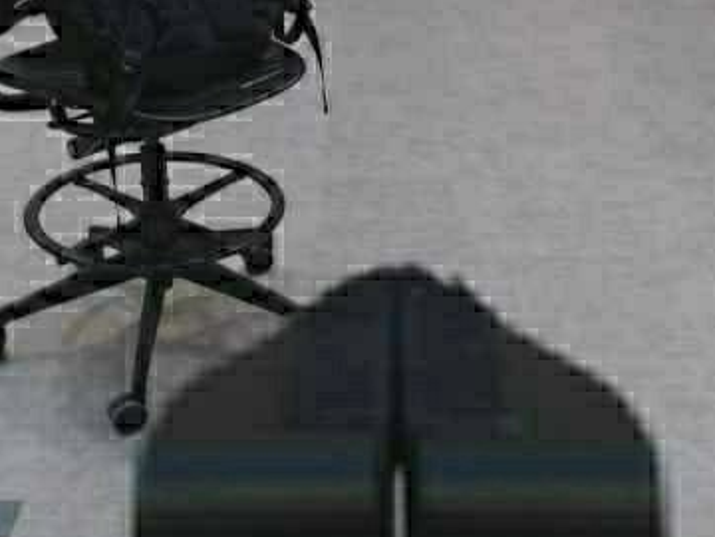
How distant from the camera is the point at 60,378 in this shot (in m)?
2.349

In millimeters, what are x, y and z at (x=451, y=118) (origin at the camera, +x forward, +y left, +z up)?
(3376, -243, 388)

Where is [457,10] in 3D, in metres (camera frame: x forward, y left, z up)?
(4.166, -0.319, 0.822)

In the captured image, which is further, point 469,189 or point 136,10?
point 469,189

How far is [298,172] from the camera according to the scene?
3.075 metres

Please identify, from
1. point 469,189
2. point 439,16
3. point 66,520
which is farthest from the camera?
point 439,16

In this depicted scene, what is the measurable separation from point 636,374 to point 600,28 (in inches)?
76.95

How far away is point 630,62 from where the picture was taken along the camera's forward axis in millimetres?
3752

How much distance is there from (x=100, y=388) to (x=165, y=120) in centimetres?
55.4

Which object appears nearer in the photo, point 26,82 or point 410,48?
point 26,82

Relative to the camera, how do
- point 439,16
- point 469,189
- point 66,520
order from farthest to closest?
point 439,16 > point 469,189 > point 66,520

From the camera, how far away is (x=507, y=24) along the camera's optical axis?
13.287 feet

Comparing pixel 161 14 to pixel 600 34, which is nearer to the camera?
pixel 161 14

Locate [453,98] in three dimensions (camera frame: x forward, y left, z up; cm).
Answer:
(350.3, -25.8, 45.6)

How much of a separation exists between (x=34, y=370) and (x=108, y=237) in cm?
27.5

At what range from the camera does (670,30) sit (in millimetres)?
4011

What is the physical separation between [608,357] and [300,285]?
622mm

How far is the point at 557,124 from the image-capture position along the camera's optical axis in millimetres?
3340

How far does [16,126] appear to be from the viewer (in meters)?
3.328

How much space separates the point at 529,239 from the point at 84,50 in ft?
3.569

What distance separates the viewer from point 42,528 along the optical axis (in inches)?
78.52

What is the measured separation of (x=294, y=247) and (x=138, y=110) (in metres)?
0.786

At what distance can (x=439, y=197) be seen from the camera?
2960mm
